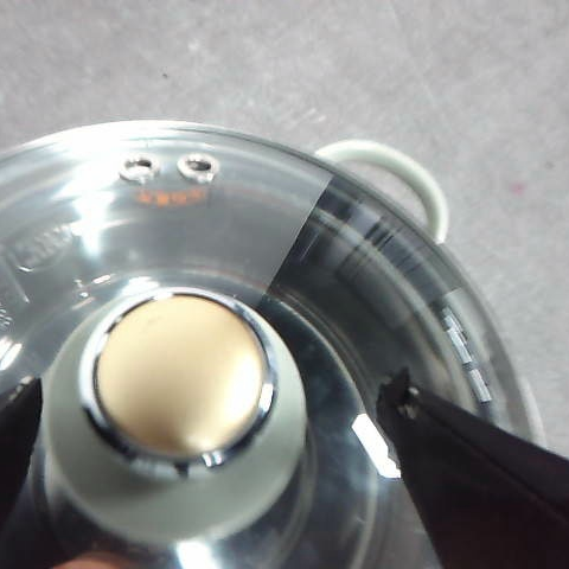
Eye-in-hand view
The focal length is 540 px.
The Euclidean distance from the gripper fingertips to the round knob at column 181, row 381 is 0.5 in.
